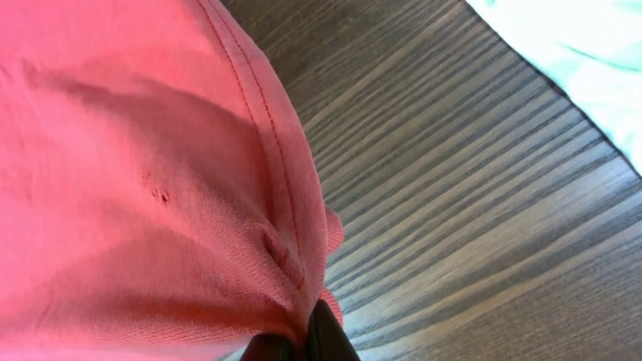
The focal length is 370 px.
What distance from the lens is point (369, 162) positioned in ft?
0.659

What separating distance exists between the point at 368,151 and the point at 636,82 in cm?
12.4

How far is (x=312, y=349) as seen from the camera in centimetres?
6.8

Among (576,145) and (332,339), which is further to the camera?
(576,145)

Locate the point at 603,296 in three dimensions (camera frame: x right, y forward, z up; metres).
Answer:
(0.150, 0.202, -0.062)

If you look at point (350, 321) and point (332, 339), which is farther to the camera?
point (350, 321)

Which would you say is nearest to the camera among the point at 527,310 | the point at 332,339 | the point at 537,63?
the point at 332,339

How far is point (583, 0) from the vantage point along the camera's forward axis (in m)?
0.158

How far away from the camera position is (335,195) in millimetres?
208

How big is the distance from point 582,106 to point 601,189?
0.043 metres

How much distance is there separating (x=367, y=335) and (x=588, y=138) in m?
0.159

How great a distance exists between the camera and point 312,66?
0.192 m

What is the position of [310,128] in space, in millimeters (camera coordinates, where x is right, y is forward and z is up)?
(-6, 200, 28)

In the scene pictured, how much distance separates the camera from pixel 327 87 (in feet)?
0.636

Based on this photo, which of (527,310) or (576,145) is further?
(527,310)

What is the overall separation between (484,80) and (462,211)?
68 mm

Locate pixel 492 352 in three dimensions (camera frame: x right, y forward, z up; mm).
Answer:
(100, 218, -100)

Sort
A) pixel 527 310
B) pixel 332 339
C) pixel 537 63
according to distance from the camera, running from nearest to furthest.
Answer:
pixel 332 339, pixel 537 63, pixel 527 310

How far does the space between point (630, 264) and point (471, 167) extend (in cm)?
9.6

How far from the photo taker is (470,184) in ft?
0.644

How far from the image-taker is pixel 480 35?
179 mm

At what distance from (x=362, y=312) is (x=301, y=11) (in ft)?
0.565

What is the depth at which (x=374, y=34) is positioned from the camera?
185 mm
